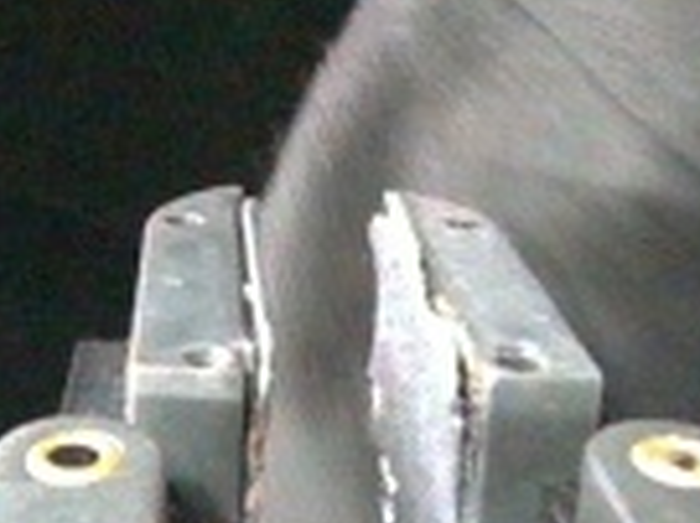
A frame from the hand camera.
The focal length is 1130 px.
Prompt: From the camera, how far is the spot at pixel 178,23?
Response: 1.24 metres

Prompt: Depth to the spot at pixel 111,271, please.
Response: 1.30 metres

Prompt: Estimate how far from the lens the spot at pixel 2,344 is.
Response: 1.27 metres

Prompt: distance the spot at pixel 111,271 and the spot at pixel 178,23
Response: 0.30 metres

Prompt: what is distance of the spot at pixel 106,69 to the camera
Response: 1.22 metres

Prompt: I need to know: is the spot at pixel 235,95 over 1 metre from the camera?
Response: yes

